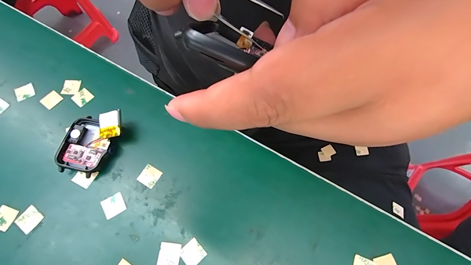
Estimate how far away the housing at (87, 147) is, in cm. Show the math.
Edges: (118, 109), (82, 172)
True size ≈ 5.9 cm
Size in the image = √((118 - 82)² + (172 - 109)²) = 73 px
Focal length ≈ 230 px
Distance = focal length × true size / size in the image = 230 × 5.9 / 73 = 18.6 cm
